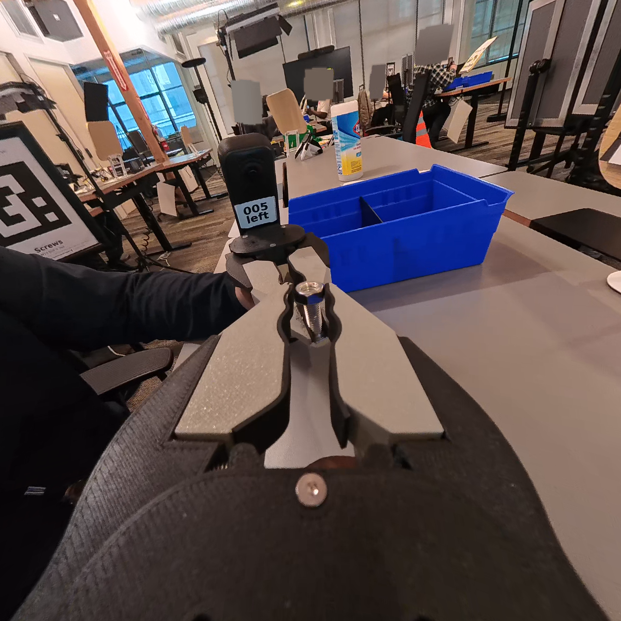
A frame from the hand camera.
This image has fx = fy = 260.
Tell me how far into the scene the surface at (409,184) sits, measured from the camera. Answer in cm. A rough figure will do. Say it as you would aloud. forty-nine centimetres
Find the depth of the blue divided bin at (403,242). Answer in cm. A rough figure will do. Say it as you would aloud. thirty-four centimetres
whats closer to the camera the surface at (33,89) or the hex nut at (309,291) the hex nut at (309,291)
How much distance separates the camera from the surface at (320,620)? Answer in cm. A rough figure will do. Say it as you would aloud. four centimetres
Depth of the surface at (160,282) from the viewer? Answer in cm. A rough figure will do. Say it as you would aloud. thirty-nine centimetres
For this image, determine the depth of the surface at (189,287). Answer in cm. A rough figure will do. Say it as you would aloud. thirty-seven centimetres
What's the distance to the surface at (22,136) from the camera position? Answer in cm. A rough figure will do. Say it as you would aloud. fifty-nine centimetres
